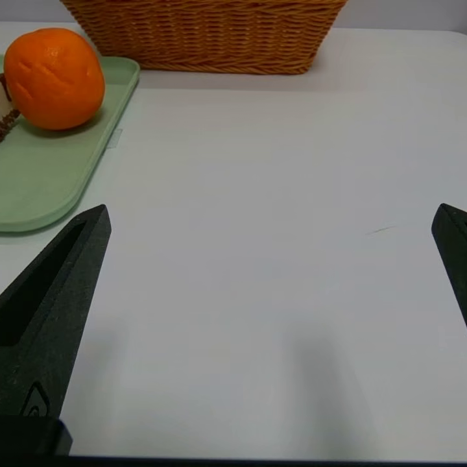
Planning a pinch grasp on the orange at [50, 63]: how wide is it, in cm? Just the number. 6.9
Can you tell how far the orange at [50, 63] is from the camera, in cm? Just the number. 30.1
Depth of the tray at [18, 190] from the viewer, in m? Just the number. 0.290
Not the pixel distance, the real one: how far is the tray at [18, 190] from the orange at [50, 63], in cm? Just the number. 9.5
